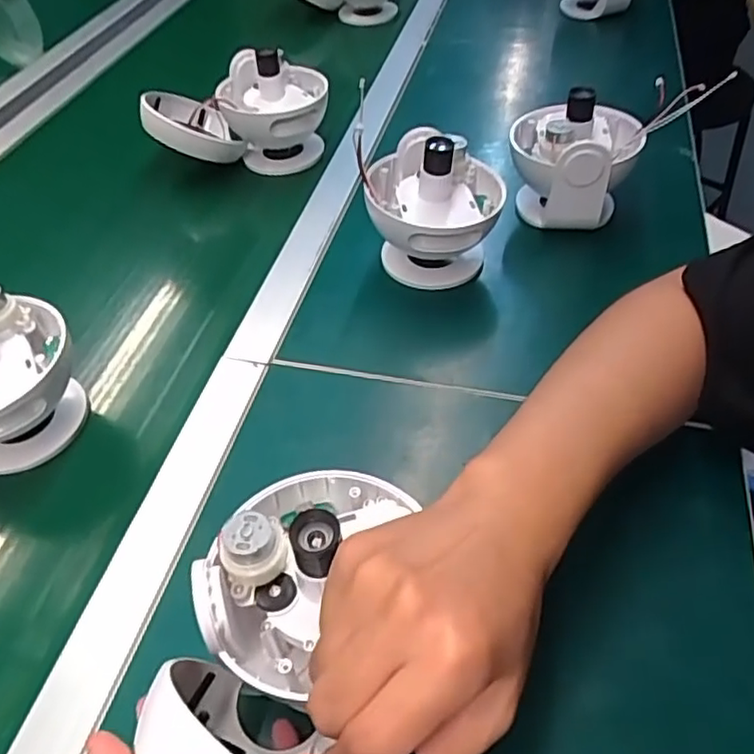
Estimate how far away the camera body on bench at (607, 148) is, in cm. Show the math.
Endpoints: (519, 215), (738, 71)
True size ≈ 24.9 cm
Apparent size = √((738 - 519)² + (215 - 71)²) = 262 px
Focal length ≈ 640 px
Distance = focal length × true size / apparent size = 640 × 24.9 / 262 = 60.8 cm
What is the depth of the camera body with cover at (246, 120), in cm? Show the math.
Endpoints: (139, 111), (326, 111)
True size ≈ 20.5 cm
Apparent size = 326 - 139 = 187 px
Distance = focal length × true size / apparent size = 640 × 20.5 / 187 = 70.2 cm
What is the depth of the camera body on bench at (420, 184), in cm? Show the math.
Endpoints: (360, 79), (469, 281)
True size ≈ 19.9 cm
Apparent size = √((469 - 360)² + (281 - 79)²) = 230 px
Distance = focal length × true size / apparent size = 640 × 19.9 / 230 = 55.4 cm
